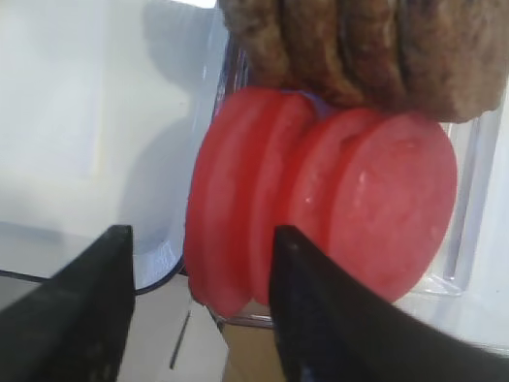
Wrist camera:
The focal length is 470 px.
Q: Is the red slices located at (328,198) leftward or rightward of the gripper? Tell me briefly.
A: My answer: right.
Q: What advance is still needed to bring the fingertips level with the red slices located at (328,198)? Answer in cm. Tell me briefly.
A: 5.7 cm or so.
